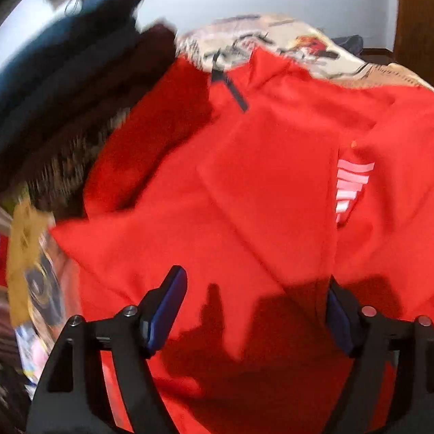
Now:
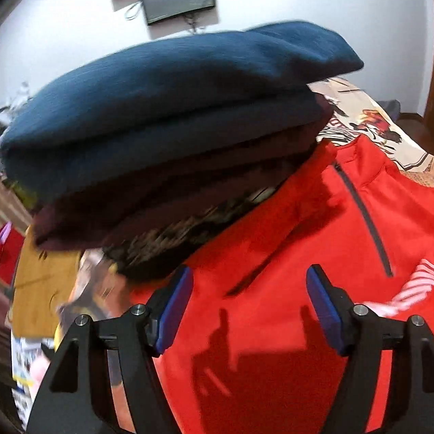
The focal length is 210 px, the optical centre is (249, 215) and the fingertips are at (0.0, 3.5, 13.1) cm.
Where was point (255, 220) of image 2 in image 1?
[120, 143]
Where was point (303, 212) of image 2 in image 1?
[176, 127]
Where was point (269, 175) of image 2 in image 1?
[122, 100]
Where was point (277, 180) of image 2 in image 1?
[131, 102]
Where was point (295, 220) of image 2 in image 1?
[169, 134]
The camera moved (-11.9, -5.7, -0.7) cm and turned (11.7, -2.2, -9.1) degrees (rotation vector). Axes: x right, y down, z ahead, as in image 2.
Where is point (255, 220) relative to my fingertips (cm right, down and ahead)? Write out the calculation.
Match in image 1: (120, 143)
Lens distortion: too large to triangulate
Depth by eye ≈ 18.9 cm
Right of the camera = (x - centre x) · depth / focal length = (255 - 249) · 18.9 / 210 = 0.5 cm
Down from the camera = (y - centre y) · depth / focal length = (220 - 215) · 18.9 / 210 = 0.5 cm
From the fingertips = (right, down, depth) - fingertips = (0.5, 0.5, 18.9) - (0.0, 3.5, 13.1) = (0.5, -3.0, 5.8) cm
Would closing now pinch that exact spot? no
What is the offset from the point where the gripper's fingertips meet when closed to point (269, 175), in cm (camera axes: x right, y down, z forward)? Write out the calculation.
Match in image 1: (122, 100)
Lens distortion: too large to triangulate
Depth by eye ≈ 17.4 cm
Right of the camera = (x - centre x) · depth / focal length = (269 - 249) · 17.4 / 210 = 1.7 cm
Down from the camera = (y - centre y) · depth / focal length = (175 - 215) · 17.4 / 210 = -3.3 cm
From the fingertips = (right, down, depth) - fingertips = (1.7, -3.3, 17.4) - (0.0, 3.5, 13.1) = (1.7, -6.8, 4.3) cm
Would closing now pinch that exact spot? no
